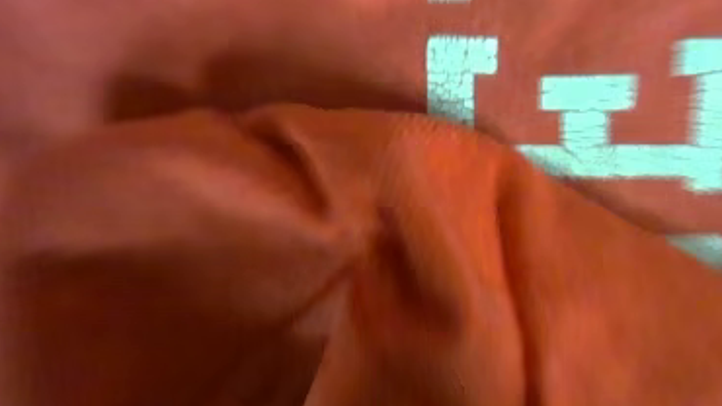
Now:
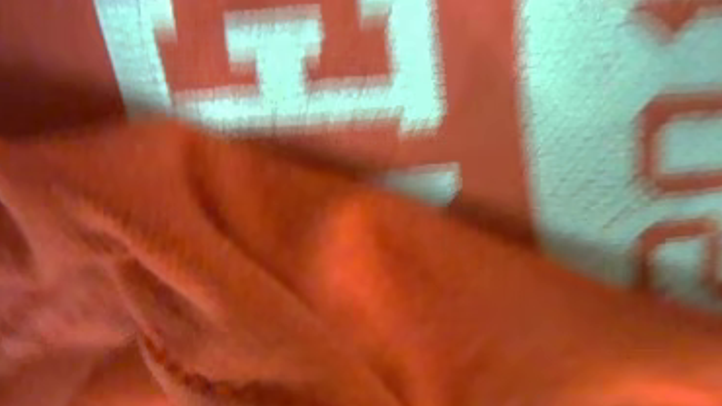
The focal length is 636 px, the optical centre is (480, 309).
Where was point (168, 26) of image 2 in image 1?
[489, 80]
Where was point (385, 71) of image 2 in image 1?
[682, 140]
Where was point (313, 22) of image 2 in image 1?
[624, 91]
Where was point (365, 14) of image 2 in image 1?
[675, 88]
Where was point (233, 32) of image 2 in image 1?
[548, 91]
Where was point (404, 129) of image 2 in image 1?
[690, 194]
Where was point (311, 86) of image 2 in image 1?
[609, 146]
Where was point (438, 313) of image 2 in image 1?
[692, 382]
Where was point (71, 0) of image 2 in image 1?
[406, 52]
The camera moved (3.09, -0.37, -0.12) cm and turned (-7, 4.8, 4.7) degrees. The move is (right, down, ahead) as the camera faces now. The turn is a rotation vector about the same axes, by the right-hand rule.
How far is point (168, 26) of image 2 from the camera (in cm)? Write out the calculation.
Match in image 1: (489, 80)
Lens distortion: small
With the camera's turn undone = (489, 80) rotated by (7, -4.8, -4.7) degrees = (411, -11)
Parallax in x = 411 - 168 = 243 px
Pixels from centre = 411 - 480 = -69 px
Depth = (focal length * move right - pixels from centre * move ahead) / parallax = (636 * 3.09 - (-69) * (-0.12)) / 243 = (1965.24 - 8.28) / 243 = 1956.96 / 243 = 8.1 cm
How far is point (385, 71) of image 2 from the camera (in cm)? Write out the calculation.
Match in image 1: (682, 140)
Lens distortion: small
With the camera's turn undone = (682, 140) rotated by (7, -4.8, -4.7) degrees = (614, 44)
Parallax in x = 614 - 385 = 229 px
Pixels from centre = 614 - 480 = 134 px
Depth = (focal length * move right - pixels from centre * move ahead) / parallax = (636 * 3.09 - 134 * (-0.12)) / 229 = (1965.24 - (-16.08)) / 229 = 1981.32 / 229 = 8.7 cm
